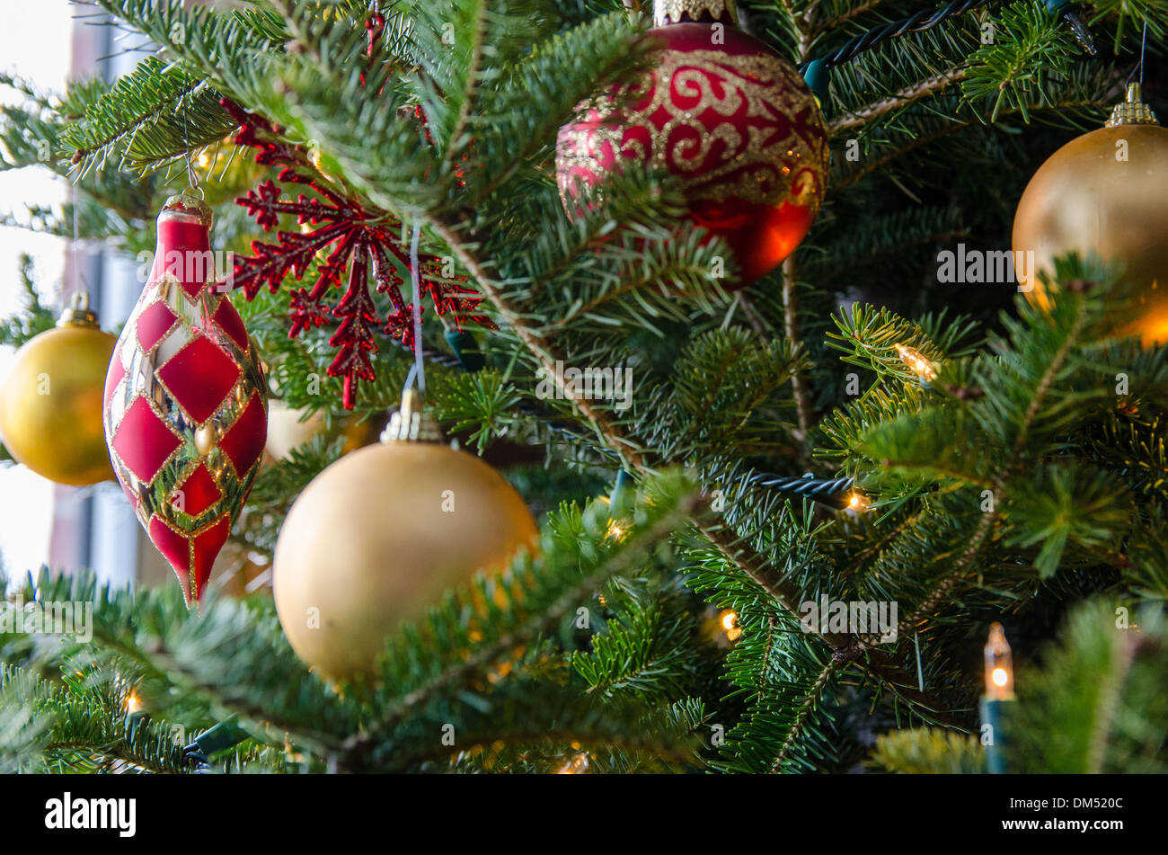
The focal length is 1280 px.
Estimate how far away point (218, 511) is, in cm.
43.9
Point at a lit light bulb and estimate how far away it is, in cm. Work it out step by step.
Location: (999, 666)
Endpoints: (996, 624), (1000, 699)
Size in the image = √((1000 - 996)² + (699 - 624)²) = 75 px
Real size ≈ 2.0 cm
Distance from the camera = focal length · real size / size in the image = 1280 · 2.0 / 75 = 34.1 cm
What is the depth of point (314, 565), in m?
0.328
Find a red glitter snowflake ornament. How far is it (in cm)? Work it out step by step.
Location: (341, 264)
Endpoints: (222, 102), (411, 346)
Size in the image = √((411 - 222)² + (346 - 102)²) = 309 px
Real size ≈ 10.3 cm
Distance from the camera = focal length · real size / size in the image = 1280 · 10.3 / 309 = 42.7 cm
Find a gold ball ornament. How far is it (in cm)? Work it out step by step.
Location: (389, 542)
Endpoints: (287, 633), (480, 460)
Size in the image = √((480 - 287)² + (633 - 460)²) = 259 px
Real size ≈ 6.7 cm
Distance from the camera = focal length · real size / size in the image = 1280 · 6.7 / 259 = 33.1 cm
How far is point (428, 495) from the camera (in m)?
0.331
